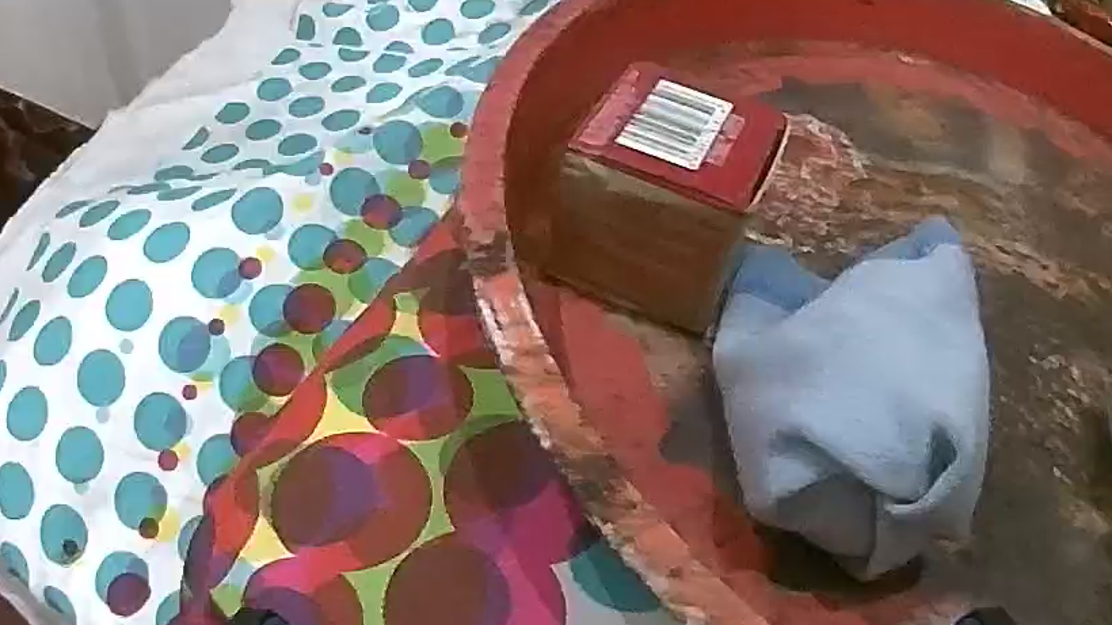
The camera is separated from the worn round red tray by 29cm.
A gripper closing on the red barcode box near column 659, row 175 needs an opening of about 4cm.
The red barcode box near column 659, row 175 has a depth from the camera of 18cm.
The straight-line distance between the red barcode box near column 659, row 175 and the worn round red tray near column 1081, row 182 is 21cm.
